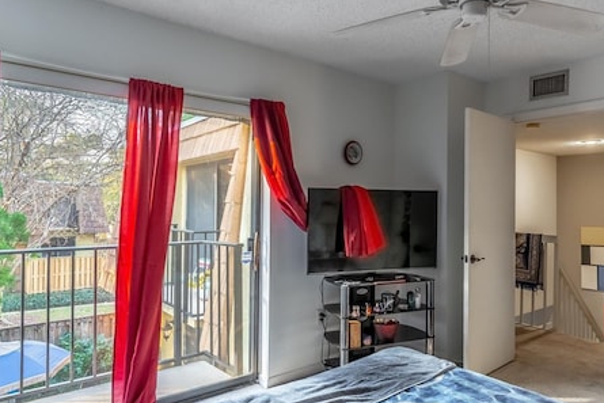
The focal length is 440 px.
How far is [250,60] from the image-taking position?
3.03 m

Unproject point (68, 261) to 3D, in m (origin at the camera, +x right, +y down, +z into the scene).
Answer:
(-1.57, 0.41, 3.03)

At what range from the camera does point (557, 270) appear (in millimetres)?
5540

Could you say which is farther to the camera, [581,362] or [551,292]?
[551,292]

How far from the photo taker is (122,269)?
242cm

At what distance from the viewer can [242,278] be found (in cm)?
340

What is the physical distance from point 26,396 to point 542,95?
430cm

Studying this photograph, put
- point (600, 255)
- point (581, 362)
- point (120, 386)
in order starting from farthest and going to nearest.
point (600, 255)
point (581, 362)
point (120, 386)

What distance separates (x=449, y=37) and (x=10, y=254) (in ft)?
9.00

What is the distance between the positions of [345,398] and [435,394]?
337 millimetres

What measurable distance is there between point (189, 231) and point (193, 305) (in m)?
0.62

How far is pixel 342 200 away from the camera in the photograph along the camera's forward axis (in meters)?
3.17

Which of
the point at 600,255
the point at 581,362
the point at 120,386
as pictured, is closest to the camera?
the point at 120,386

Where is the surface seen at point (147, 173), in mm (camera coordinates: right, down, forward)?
(-845, -155, 2446)

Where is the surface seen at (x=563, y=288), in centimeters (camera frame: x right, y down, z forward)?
(339, 112, 544)

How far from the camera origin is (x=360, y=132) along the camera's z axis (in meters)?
3.67

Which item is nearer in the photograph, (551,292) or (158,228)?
(158,228)

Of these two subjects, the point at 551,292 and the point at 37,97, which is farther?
the point at 551,292

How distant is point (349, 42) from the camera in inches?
117

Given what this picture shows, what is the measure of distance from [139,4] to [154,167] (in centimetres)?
90

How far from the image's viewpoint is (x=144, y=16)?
2616 mm

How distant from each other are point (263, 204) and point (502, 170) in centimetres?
194

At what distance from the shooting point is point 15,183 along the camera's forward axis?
2554 millimetres
